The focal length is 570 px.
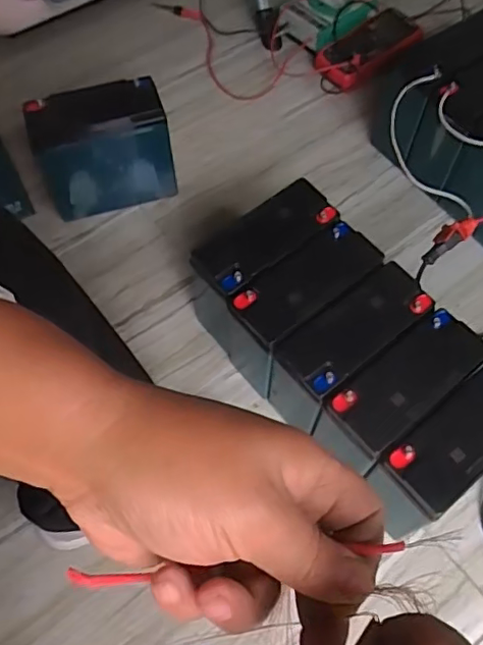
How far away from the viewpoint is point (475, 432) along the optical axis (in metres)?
0.56

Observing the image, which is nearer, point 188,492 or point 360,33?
point 188,492

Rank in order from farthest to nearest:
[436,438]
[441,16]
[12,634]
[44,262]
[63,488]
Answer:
[441,16] → [12,634] → [436,438] → [44,262] → [63,488]

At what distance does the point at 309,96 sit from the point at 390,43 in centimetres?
18.8

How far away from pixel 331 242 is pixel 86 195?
39.1 cm

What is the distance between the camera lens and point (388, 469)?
548 millimetres

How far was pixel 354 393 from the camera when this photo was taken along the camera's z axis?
57.9 centimetres

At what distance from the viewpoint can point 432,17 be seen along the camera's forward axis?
3.758ft

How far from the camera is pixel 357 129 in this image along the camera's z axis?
982mm

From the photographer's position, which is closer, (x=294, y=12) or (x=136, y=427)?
(x=136, y=427)

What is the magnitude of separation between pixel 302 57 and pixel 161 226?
44.9cm

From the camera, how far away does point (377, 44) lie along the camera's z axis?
3.387ft

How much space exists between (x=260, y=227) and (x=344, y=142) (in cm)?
38.6

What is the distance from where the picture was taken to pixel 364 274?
2.111 feet

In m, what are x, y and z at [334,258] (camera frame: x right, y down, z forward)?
(0.107, -0.074, 0.658)

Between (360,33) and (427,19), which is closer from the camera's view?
(360,33)

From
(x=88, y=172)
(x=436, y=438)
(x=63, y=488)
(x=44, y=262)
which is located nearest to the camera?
(x=63, y=488)

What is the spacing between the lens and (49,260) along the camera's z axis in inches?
15.04

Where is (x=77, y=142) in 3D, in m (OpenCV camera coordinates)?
(-0.214, -0.237, 0.759)

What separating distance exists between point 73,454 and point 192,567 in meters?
0.06

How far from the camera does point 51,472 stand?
0.20 metres

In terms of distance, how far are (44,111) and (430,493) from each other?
0.66 metres

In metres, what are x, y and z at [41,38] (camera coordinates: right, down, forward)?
(-0.367, -0.522, 1.064)
